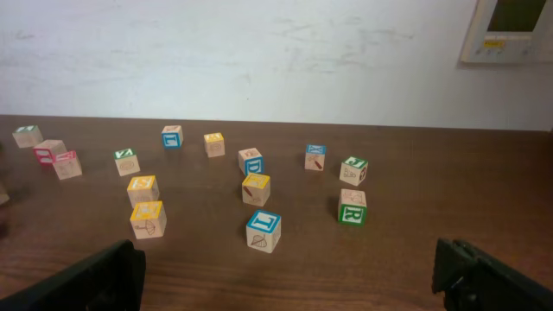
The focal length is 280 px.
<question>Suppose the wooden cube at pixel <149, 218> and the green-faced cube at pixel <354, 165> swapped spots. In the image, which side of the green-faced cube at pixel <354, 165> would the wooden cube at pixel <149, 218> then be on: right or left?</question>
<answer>right</answer>
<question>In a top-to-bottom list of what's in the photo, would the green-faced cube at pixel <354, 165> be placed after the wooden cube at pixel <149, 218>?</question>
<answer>no</answer>
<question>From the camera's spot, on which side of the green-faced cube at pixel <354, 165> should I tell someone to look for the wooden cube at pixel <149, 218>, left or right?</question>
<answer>left</answer>
